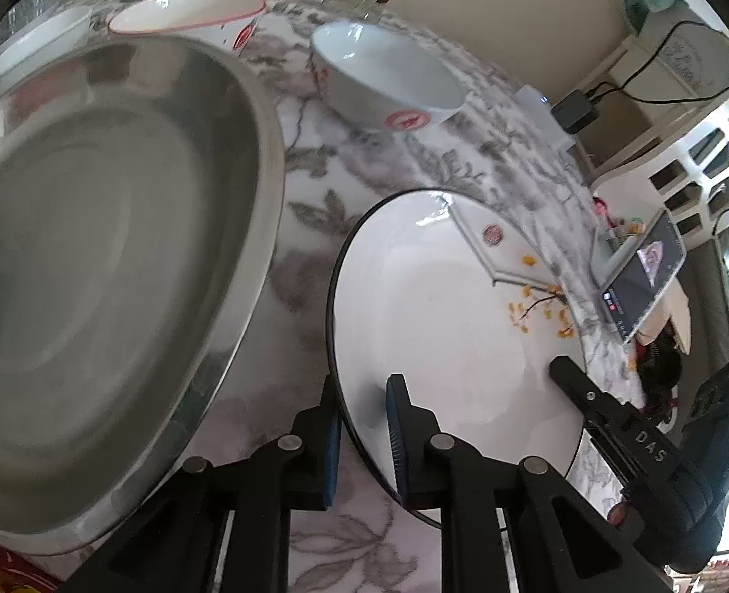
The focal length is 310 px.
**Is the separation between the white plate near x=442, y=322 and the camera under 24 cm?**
Yes

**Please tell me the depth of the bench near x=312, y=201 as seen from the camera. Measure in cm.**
16.2 cm

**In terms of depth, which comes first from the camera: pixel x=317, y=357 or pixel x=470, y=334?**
Pixel x=317, y=357

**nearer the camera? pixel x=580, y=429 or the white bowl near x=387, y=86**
Pixel x=580, y=429

